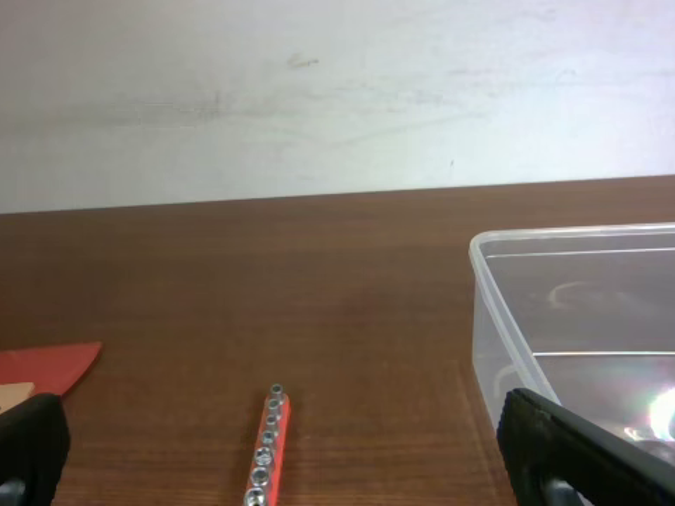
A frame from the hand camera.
| L/R of the red socket rail @ x=267, y=450 w.r.t. gripper | left |
| the red socket rail @ x=267, y=450 depth along approach from fingertips | 114 mm |
| Wrist camera up/down from the gripper axis toward the red socket rail @ x=267, y=450 | down |
